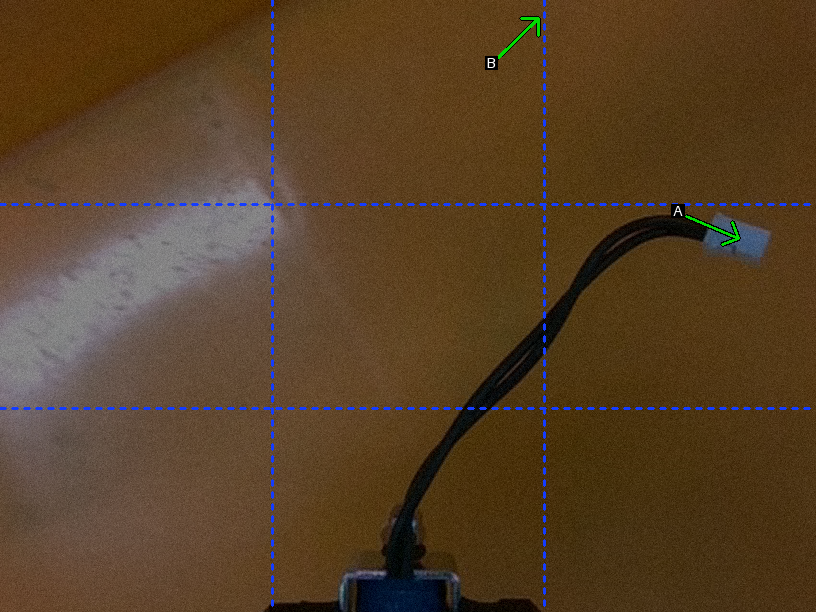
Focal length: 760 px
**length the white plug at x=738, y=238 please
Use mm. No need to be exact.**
13

